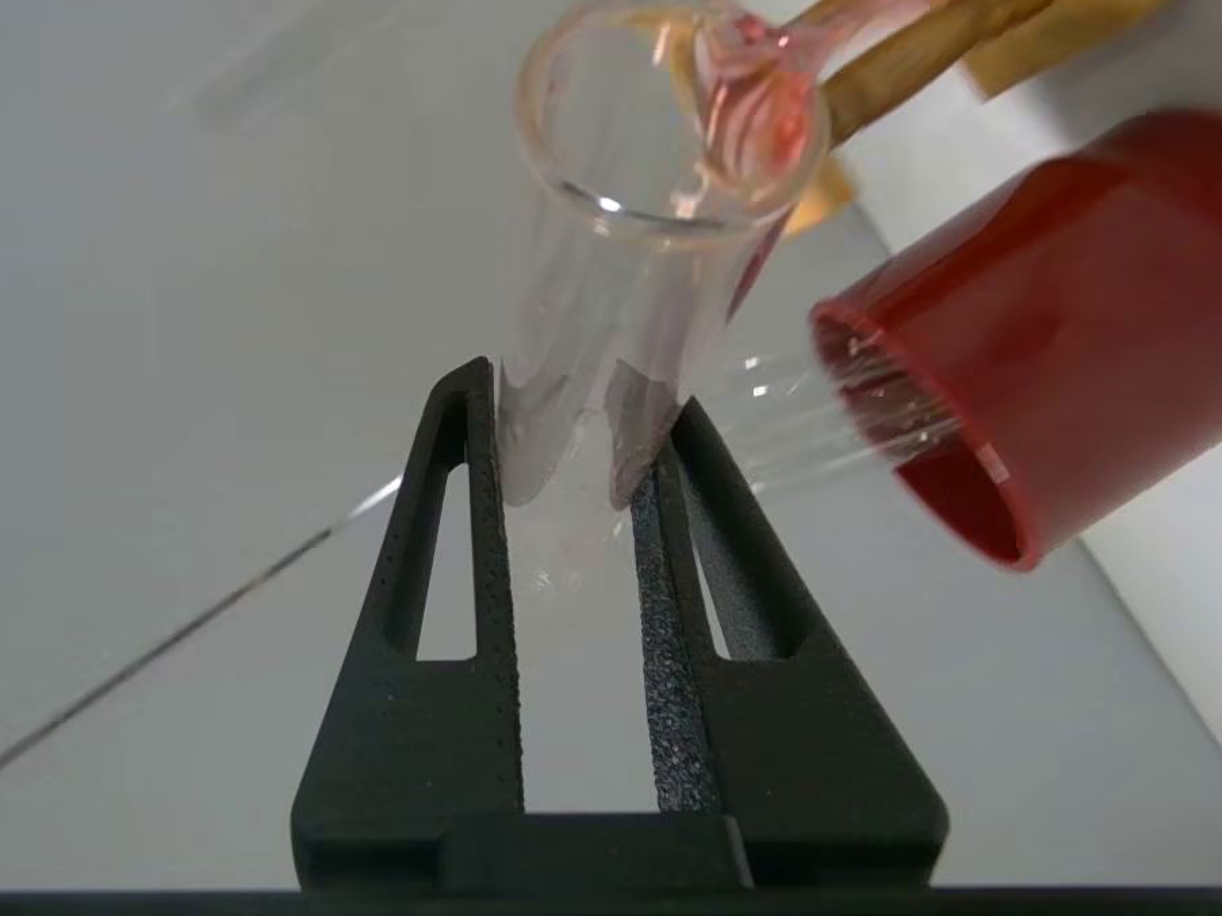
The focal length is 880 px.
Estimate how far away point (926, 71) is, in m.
0.19
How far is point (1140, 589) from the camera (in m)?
0.38
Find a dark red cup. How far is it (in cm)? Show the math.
Position in the image: (1065, 306)
Edge pixels: (1016, 178), (1199, 454)
Size in pixels = sqrt((1199 - 1016)^2 + (454 - 178)^2) = 331 px
Physical size: about 7.3 cm
Distance from the camera = focal length * physical size / size in pixels = 880 * 7.3 / 331 = 19.4 cm
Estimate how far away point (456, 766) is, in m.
0.07
